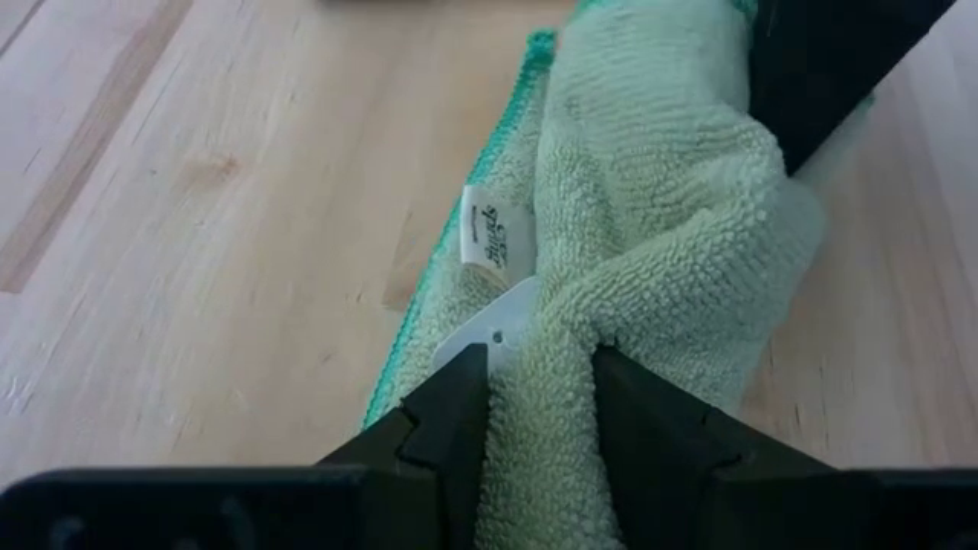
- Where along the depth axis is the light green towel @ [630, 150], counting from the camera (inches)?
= 4.6
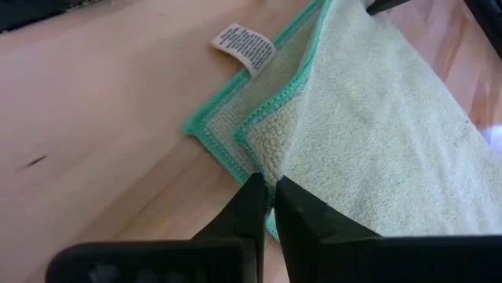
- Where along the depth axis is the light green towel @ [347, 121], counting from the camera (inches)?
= 6.1
